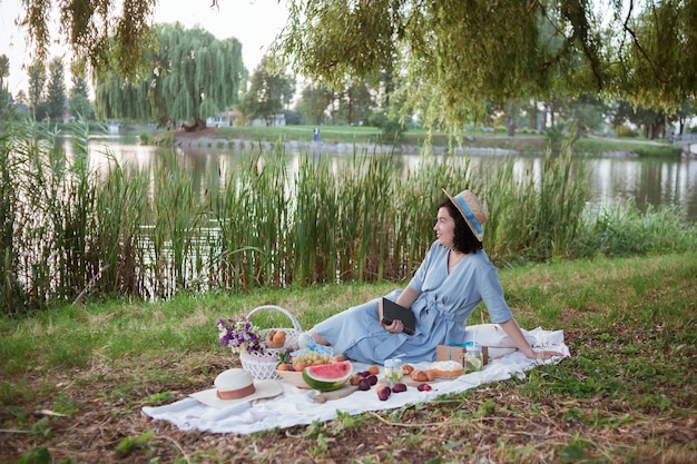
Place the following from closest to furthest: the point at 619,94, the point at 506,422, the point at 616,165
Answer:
the point at 506,422 < the point at 619,94 < the point at 616,165

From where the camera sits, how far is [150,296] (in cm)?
563

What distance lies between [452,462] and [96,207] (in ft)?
12.1

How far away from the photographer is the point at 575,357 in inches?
142

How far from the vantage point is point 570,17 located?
5.14 meters

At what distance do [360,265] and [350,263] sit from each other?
0.10m

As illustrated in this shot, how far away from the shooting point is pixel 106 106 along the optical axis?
18531 millimetres

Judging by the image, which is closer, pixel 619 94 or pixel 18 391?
pixel 18 391

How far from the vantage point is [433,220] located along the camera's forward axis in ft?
20.9

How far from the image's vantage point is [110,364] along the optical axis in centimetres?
345

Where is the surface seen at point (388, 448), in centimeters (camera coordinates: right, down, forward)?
(14, 76, 256)

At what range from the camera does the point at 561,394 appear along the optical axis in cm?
304

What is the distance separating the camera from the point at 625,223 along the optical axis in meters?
8.91

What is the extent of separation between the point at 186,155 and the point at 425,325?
1871 centimetres

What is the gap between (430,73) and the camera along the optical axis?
589cm

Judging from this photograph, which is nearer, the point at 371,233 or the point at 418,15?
the point at 418,15

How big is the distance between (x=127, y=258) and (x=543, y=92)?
11.9ft

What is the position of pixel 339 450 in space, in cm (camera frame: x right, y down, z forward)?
(-3, 77, 255)

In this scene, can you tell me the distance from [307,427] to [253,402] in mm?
360

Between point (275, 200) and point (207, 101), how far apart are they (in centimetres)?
1553

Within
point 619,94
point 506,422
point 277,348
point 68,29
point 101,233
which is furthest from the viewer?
point 619,94

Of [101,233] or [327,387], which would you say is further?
[101,233]

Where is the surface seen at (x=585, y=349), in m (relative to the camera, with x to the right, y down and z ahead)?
(1.22, 0.61, 3.77)
